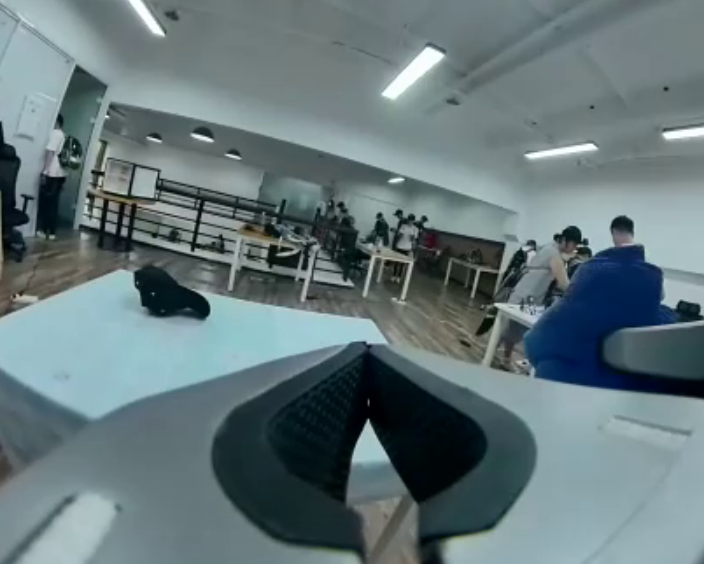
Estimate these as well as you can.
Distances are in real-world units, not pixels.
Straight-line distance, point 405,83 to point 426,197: 369cm.
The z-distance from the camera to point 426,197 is 576cm.
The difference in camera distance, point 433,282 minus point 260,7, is 406cm.
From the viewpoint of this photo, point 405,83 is 227cm away.
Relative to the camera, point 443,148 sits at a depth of 431cm.
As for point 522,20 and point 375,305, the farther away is point 375,305.
